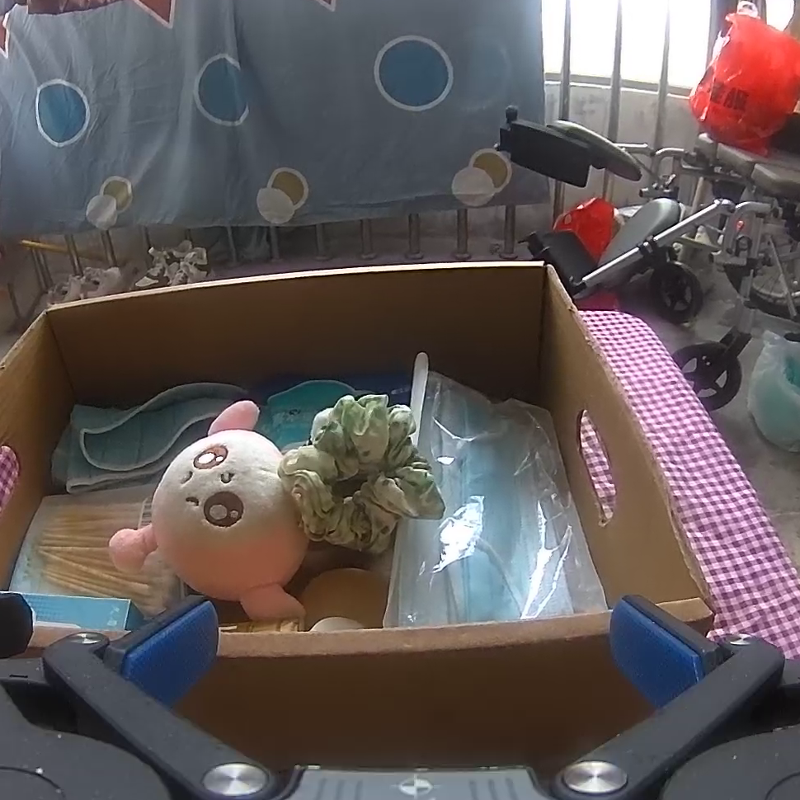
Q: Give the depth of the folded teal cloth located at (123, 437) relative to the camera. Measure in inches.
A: 15.5 in
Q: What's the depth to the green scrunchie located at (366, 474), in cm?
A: 32.5 cm
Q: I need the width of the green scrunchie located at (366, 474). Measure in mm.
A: 70 mm
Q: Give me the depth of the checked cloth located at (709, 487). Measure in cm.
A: 39.0 cm
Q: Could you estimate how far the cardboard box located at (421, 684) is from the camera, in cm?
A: 19.9 cm
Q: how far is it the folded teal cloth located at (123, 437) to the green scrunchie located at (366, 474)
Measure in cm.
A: 18.9 cm
